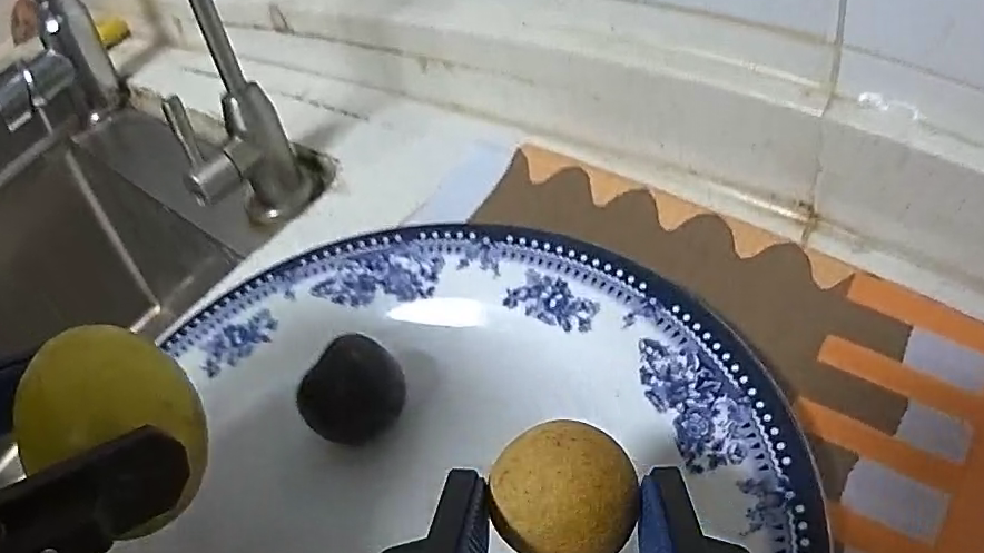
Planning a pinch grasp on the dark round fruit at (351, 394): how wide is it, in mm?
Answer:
27 mm
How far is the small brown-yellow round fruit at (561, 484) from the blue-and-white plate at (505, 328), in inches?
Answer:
3.8 in
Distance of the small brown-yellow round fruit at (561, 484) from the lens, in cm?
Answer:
11.2 cm
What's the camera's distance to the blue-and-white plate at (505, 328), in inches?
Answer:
8.0 in
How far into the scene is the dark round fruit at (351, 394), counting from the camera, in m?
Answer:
0.176 m
